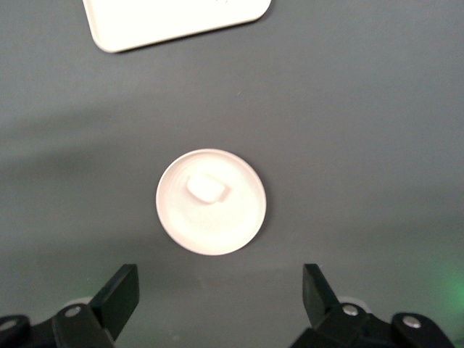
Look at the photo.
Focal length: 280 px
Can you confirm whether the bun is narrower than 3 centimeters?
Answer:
nope
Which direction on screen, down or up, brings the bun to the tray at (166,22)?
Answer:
up
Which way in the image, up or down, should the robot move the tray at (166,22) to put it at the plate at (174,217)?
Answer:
down
